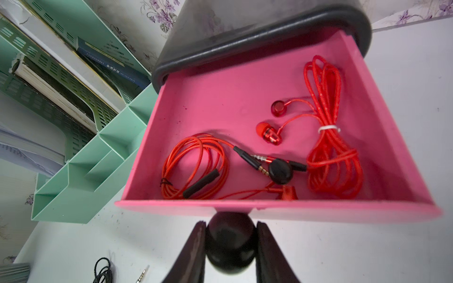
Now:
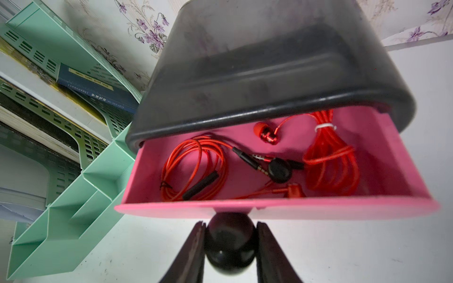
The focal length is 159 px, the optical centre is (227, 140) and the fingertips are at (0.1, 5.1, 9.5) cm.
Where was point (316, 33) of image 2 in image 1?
out of view
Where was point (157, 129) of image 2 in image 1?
[181, 59]
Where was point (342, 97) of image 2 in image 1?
[320, 17]
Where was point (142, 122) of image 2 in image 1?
[166, 56]
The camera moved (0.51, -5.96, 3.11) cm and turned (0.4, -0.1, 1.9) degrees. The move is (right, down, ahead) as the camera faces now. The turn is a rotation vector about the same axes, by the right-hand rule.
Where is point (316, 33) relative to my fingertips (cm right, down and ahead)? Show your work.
Match in image 1: out of view, so can't triangulate
Depth ≈ 9.8 cm
Right of the camera ≈ 5.5 cm
Down from the camera ≈ -6.2 cm
From the fingertips = (right, down, depth) − fingertips = (5.5, -6.2, 9.8) − (0.1, 5.1, 9.5) = (5.4, -11.3, 0.3) cm
Would the fingertips close on that exact spot? no
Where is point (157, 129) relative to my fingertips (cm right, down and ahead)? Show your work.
Match in image 1: (181, 59)
Lens distortion: small
Without the rotation = (181, 59) rotated by (-0.4, 0.1, -1.9) degrees = (179, 62)
Shift in y = 62 − 129 = -67 px
Pixels from centre = 62 − 140 = -78 px
Depth = (focal length × move down − pixels from centre × move ahead) / shift = (159 × (-5.96) − (-78) × 3.11) / (-67) = (-947.64 − (-242.58)) / (-67) = -705.06 / (-67) = 10.5 cm
Right of the camera = (x − centre x) × depth / focal length = (157 − 227) × 10.5 / 159 = -4.6 cm
Down from the camera = (y − centre y) × depth / focal length = (129 − 140) × 10.5 / 159 = -0.7 cm
From the fingertips = (right, down, depth) − fingertips = (-4.6, -0.7, 10.5) − (0.1, 5.1, 9.5) = (-4.7, -5.8, 1.0) cm
Would the fingertips close on that exact spot? no
